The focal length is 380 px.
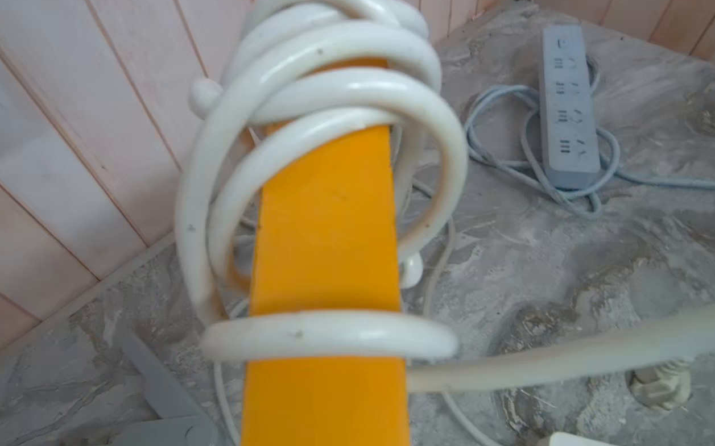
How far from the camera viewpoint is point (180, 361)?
1.084ft

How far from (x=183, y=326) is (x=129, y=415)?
0.081 meters

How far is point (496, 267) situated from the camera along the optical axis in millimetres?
373

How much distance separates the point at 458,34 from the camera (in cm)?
60.6

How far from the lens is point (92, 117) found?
1.038ft

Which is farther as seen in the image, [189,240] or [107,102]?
[107,102]

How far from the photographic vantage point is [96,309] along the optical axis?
363 millimetres

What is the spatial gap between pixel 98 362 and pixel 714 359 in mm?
520

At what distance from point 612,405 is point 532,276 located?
0.363 ft

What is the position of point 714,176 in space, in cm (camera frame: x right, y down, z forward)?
(35.6, -4.2, 42.5)

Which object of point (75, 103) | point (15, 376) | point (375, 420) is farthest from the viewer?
point (15, 376)

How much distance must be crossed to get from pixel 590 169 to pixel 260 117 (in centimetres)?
39.1

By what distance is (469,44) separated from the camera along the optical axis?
0.590 meters

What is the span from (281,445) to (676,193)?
485mm

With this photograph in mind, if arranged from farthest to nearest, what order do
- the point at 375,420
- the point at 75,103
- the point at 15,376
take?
the point at 15,376, the point at 75,103, the point at 375,420

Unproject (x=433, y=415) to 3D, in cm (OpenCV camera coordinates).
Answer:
(5.8, 14.2, 29.8)

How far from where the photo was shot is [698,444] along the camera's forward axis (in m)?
0.285

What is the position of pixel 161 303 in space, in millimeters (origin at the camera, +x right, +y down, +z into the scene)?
(-198, 76, 364)

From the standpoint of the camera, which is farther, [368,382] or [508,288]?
[508,288]

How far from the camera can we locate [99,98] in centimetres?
31.5

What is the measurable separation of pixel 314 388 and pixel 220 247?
38 mm

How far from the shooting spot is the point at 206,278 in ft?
0.273

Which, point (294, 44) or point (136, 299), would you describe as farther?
point (136, 299)
